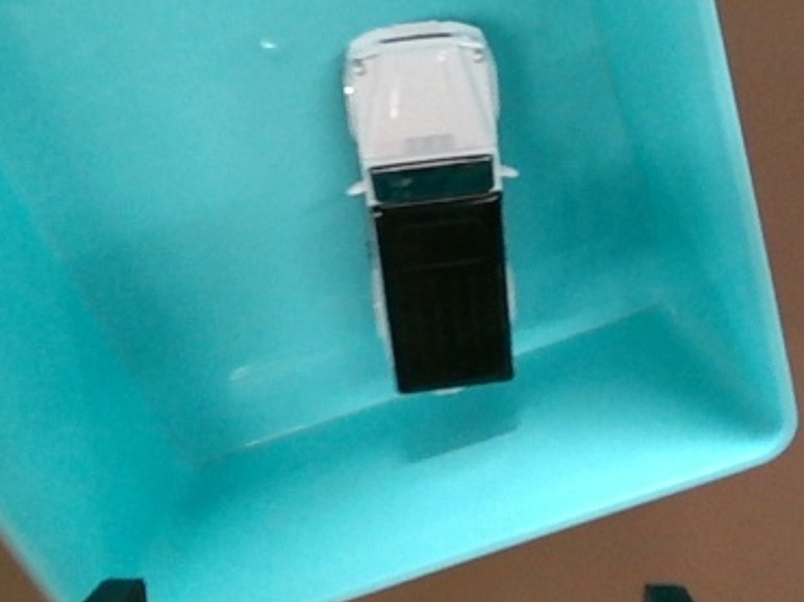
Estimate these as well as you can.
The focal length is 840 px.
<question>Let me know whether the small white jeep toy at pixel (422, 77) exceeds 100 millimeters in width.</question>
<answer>Nope.</answer>
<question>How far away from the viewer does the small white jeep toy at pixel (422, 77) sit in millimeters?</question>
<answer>280 millimeters.</answer>
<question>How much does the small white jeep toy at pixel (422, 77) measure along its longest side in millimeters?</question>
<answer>129 millimeters.</answer>
